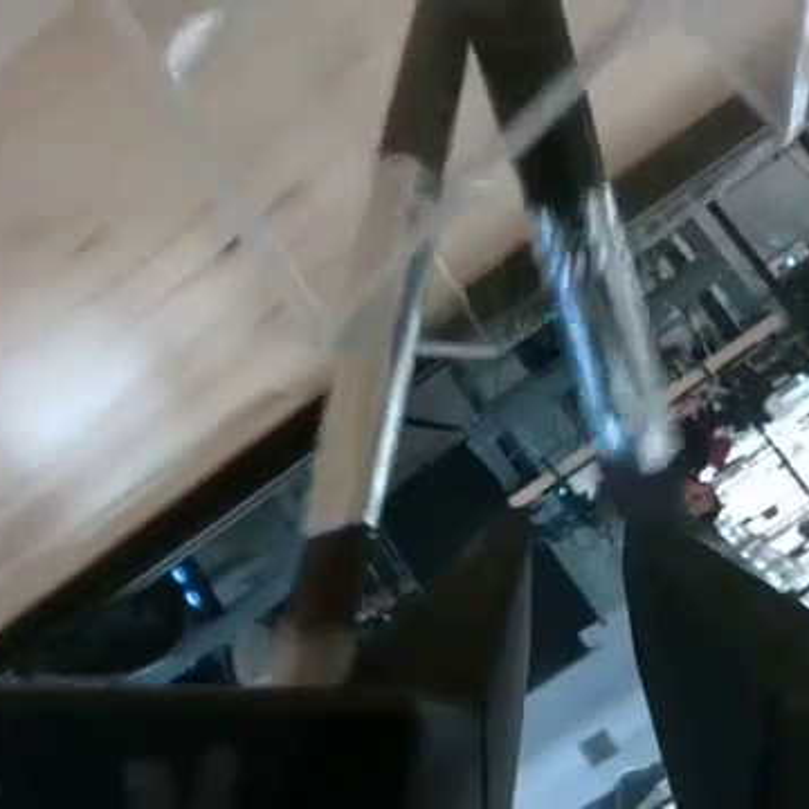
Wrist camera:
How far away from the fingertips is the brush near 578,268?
~4.1 centimeters
